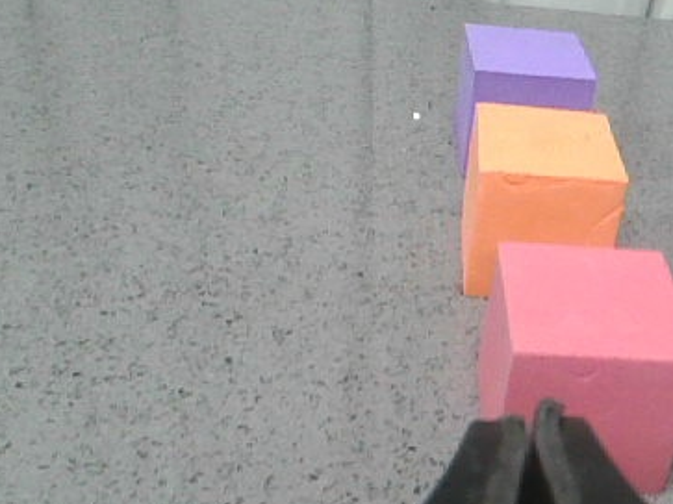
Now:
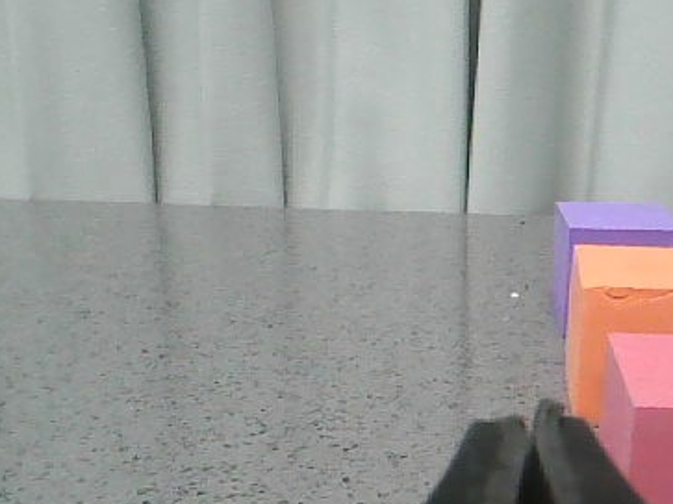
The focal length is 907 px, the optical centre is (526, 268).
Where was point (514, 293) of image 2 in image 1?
[416, 113]
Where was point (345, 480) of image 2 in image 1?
[228, 361]
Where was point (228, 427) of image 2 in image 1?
[105, 287]
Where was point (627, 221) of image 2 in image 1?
[537, 60]
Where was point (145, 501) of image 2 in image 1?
[17, 383]
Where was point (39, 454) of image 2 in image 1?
out of view
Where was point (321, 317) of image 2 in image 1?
[206, 138]
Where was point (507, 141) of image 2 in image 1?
out of view
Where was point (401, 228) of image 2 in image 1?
[298, 9]
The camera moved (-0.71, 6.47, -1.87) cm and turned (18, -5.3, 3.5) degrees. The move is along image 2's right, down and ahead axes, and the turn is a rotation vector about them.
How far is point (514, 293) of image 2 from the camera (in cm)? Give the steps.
In image 1: (416, 113)
Lens distortion: small
Corrected for the turn = (416, 113) rotated by (-18, 5.3, -3.5) degrees = (501, 405)
Shift in y = 405 − 293 = 112 px
Pixels from centre = 405 − 268 = 137 px
Depth = (focal length × move down − pixels from centre × move ahead) ÷ shift = (907 × 6.47 − 137 × (-1.87)) ÷ 112 = (5868.29 − (-256.19)) ÷ 112 = 6124.48 ÷ 112 = 54.7 cm
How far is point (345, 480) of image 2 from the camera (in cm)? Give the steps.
In image 1: (228, 361)
Lens distortion: small
Corrected for the turn = (228, 361) rotated by (-18, 5.3, -3.5) degrees = (313, 680)
Shift in y = 680 − 480 = 200 px
Pixels from centre = 680 − 268 = 412 px
Depth = (focal length × move down − pixels from centre × move ahead) ÷ shift = (907 × 6.47 − 412 × (-1.87)) ÷ 200 = (5868.29 − (-770.44)) ÷ 200 = 6638.73 ÷ 200 = 33.2 cm
